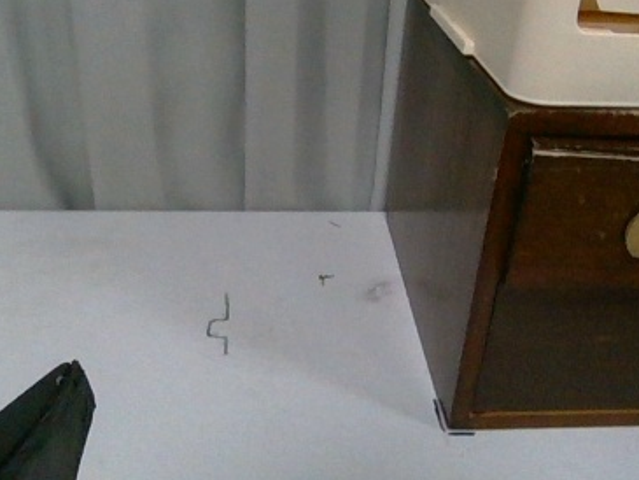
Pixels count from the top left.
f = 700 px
The z-distance from the camera to point (597, 30) is 324mm.
With point (454, 370) set to zero depth, point (219, 247) sits at 207mm.
The distance from the camera to point (489, 258) is 369mm.
The image puts point (487, 254) at a depth of 368mm.
Checking point (429, 475) against point (379, 258), the one with less depth is point (429, 475).
Point (379, 258) and point (429, 475) sit about 242mm from each other.
